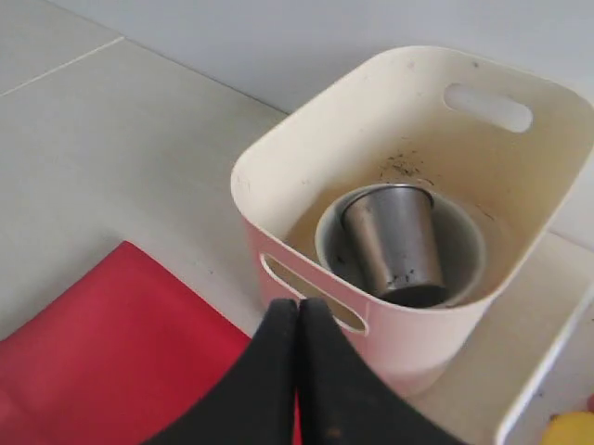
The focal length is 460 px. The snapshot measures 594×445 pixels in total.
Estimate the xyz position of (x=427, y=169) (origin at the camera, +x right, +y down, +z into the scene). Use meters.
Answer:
(0.133, -0.035, 0.463)

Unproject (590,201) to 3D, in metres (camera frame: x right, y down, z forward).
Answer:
(0.250, -0.002, 0.391)

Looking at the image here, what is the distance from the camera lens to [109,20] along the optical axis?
0.722 metres

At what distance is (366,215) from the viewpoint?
1.176ft

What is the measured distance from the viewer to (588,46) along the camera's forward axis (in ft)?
1.061

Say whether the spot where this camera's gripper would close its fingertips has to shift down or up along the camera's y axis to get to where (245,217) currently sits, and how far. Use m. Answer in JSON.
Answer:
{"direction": "up", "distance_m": 0.026}

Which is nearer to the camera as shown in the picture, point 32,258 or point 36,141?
point 32,258

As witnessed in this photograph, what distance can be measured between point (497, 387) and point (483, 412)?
0.075ft

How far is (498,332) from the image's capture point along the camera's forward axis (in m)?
0.360

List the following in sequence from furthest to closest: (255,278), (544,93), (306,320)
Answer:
(255,278) > (544,93) > (306,320)

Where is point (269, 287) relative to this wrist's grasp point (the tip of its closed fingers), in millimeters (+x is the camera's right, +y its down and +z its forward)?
(-19, 24, 196)

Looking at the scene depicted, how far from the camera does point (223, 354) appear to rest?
13.83 inches

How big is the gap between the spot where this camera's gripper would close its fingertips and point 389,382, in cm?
20.7

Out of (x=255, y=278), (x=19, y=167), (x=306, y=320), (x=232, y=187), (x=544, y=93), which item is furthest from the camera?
(x=19, y=167)

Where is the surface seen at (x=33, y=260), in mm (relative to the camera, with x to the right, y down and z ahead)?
(-241, 52, 427)

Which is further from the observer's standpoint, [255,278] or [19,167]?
[19,167]

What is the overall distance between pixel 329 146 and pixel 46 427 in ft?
0.963

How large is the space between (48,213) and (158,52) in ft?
1.056

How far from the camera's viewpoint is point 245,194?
11.95 inches

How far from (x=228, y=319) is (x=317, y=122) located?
17.6cm

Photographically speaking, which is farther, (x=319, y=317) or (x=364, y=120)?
(x=364, y=120)

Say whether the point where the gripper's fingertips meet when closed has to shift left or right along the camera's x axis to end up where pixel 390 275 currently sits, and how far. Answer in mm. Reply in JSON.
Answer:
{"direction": "right", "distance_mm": 68}

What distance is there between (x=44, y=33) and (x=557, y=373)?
31.90 inches

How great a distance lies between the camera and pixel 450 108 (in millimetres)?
410

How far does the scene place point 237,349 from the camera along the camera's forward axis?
0.354 metres

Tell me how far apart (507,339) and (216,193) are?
29.9 centimetres

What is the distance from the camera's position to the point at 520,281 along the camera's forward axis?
1.284 feet
